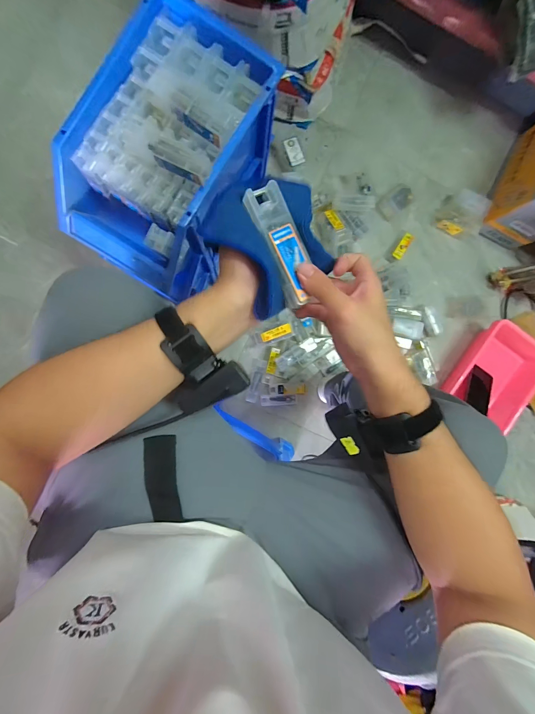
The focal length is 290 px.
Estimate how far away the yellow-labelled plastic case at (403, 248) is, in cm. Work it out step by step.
Opposite edges: (410, 233), (394, 260)
Physical size ~ 8.5 cm
Apparent size = sqrt((410 - 394)**2 + (260 - 233)**2) = 31 px
Distance from the camera = focal length * physical size / apparent size = 290 * 8.5 / 31 = 79.5 cm
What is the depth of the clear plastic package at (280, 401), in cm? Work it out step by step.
Opposite edges: (260, 402), (295, 399)
Physical size ~ 10.1 cm
Apparent size = sqrt((295 - 260)**2 + (402 - 399)**2) = 35 px
Distance from the camera = focal length * physical size / apparent size = 290 * 10.1 / 35 = 83.7 cm
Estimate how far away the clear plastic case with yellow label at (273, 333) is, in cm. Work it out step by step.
Opposite edges: (255, 340), (292, 328)
Physical size ~ 10.4 cm
Apparent size = sqrt((292 - 255)**2 + (340 - 328)**2) = 39 px
Distance from the camera = focal length * physical size / apparent size = 290 * 10.4 / 39 = 77.3 cm
